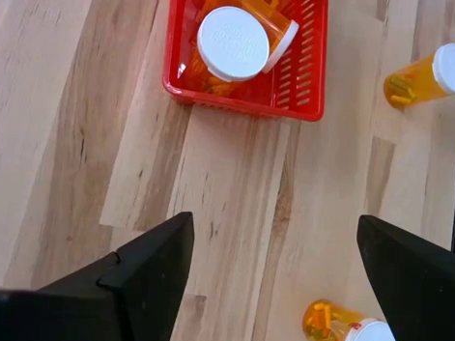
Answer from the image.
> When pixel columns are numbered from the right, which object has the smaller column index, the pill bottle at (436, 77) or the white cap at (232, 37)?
The pill bottle.
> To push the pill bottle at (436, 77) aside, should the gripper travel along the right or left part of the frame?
Right.
